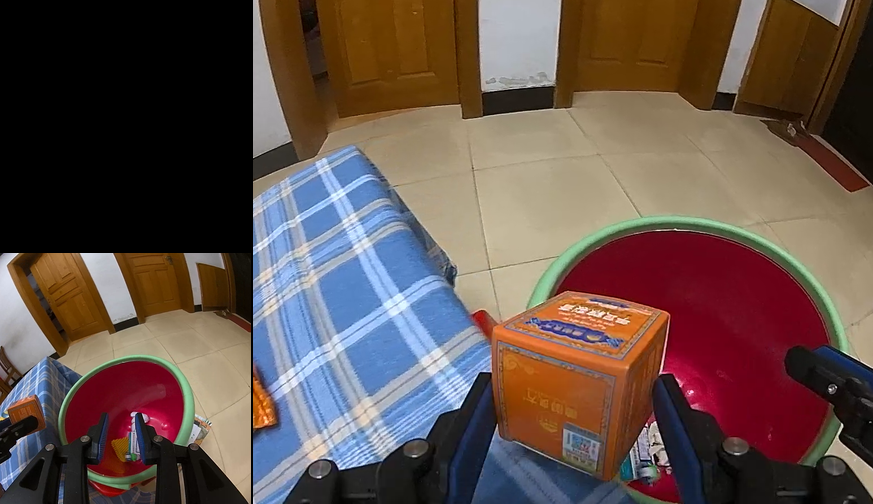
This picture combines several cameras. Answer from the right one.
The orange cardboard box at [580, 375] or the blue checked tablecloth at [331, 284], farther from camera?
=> The more distant is the blue checked tablecloth.
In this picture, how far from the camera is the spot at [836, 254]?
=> Roughly 108.7 centimetres.
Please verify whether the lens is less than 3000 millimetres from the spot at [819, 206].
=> yes
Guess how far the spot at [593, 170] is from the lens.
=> Roughly 128.4 centimetres from the viewpoint.
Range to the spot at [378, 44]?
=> Depth: 137.1 centimetres.
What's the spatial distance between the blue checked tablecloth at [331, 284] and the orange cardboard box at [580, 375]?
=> Just about 19.2 centimetres.
